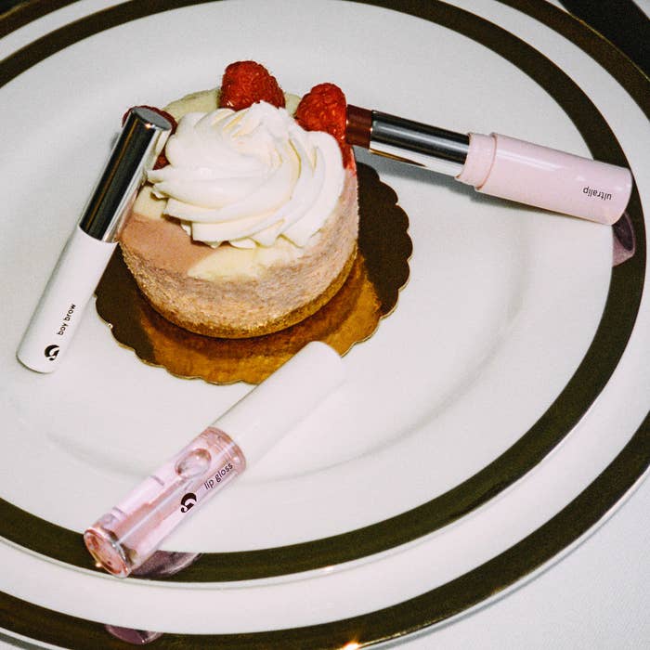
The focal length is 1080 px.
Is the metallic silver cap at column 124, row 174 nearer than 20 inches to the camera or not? yes
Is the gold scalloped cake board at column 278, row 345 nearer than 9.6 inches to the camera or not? no
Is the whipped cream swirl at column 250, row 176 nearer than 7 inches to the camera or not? no
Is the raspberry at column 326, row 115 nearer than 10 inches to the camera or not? no
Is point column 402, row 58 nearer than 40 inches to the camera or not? yes
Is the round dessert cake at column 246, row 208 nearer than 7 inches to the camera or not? no
